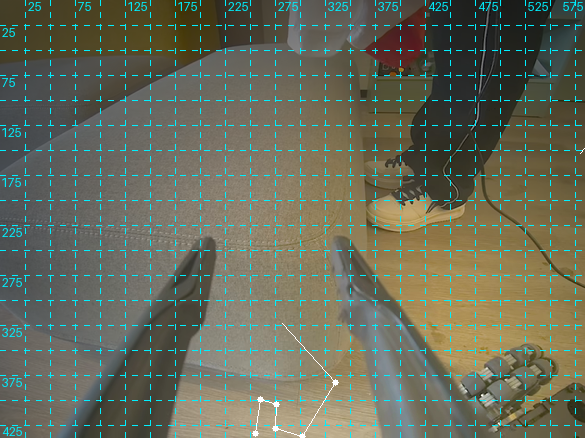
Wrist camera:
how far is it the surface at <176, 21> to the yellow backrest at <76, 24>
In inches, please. 15.4 inches
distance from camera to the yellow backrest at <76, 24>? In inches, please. 39.9 inches
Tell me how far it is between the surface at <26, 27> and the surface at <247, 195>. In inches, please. 54.9 inches
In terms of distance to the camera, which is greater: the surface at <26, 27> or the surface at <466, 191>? the surface at <26, 27>
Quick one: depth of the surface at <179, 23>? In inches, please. 39.2 inches
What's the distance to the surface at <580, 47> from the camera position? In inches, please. 57.0 inches
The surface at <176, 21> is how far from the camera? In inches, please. 38.8 inches
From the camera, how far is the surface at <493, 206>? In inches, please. 35.3 inches
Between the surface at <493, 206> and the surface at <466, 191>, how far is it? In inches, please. 8.3 inches
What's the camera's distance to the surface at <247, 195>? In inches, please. 13.1 inches
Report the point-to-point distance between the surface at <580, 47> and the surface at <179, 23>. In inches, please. 75.3 inches
